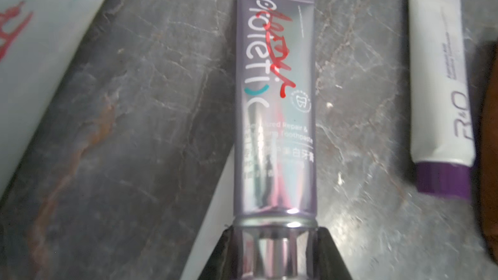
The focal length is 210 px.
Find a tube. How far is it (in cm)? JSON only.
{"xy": [275, 168], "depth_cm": 8.8}
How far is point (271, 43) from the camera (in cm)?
10.8
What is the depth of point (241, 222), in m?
0.08
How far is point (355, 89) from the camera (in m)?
0.15
